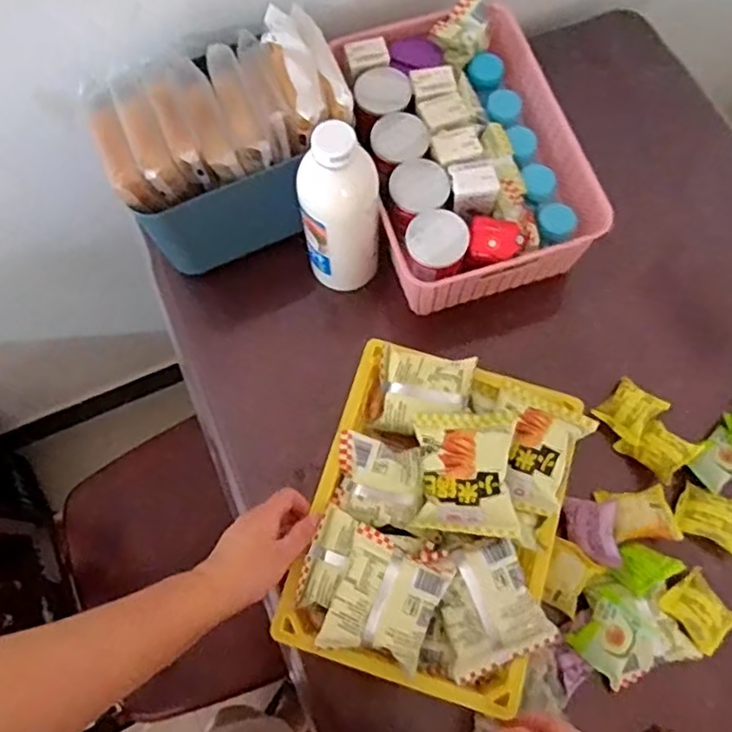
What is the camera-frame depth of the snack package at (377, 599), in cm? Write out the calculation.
Edge pixels: (365, 525), (320, 648)
Actual size parallel to the image plane ~ 11.3 cm
Apparent size = sqrt((365 - 320)**2 + (648 - 525)**2) = 131 px
Focal length ~ 650 px
Distance from the camera = focal length * actual size / apparent size = 650 * 11.3 / 131 = 56.1 cm
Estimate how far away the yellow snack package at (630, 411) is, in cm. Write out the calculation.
Edge pixels: (655, 395), (618, 437)
Actual size parallel to the image plane ~ 6.1 cm
Apparent size = sqrt((655 - 618)**2 + (437 - 395)**2) = 56 px
Distance from the camera = focal length * actual size / apparent size = 650 * 6.1 / 56 = 70.8 cm
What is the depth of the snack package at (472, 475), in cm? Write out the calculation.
Edge pixels: (466, 412), (466, 534)
Actual size parallel to the image plane ~ 11.0 cm
Apparent size = 534 - 412 = 122 px
Distance from the camera = focal length * actual size / apparent size = 650 * 11.0 / 122 = 58.6 cm
